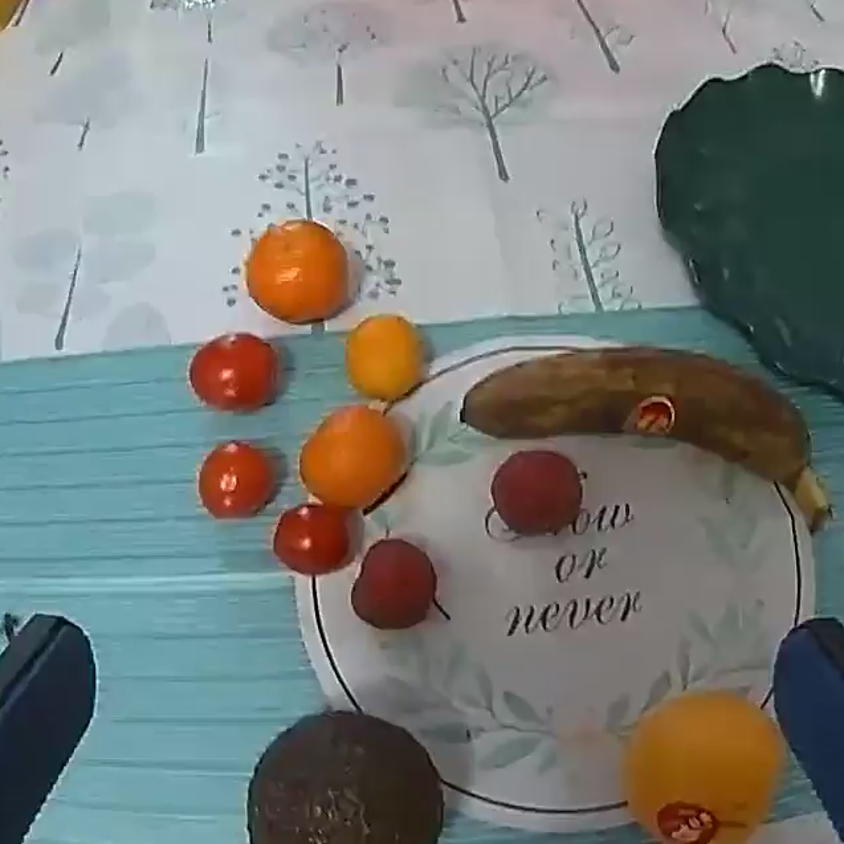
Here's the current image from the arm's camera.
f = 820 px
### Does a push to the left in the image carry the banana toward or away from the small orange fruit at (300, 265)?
toward

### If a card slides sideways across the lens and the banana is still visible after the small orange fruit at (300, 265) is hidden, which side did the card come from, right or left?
left

